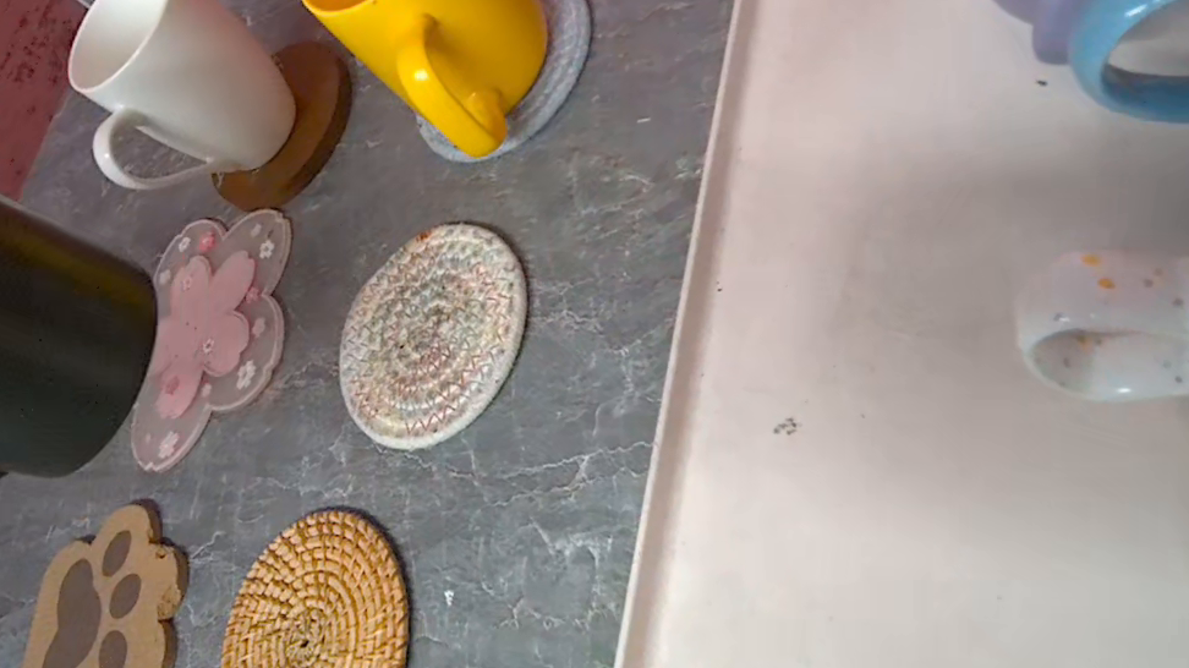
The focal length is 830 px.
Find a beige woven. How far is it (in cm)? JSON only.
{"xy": [433, 337], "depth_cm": 38.4}
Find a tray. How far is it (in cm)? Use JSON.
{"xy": [831, 492], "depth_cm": 27.2}
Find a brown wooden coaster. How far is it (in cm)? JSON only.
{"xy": [301, 122], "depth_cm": 49.7}
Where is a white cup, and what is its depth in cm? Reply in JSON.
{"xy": [182, 64], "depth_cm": 42.6}
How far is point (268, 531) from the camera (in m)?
0.404
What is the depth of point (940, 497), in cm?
25.5
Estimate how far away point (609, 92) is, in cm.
39.1
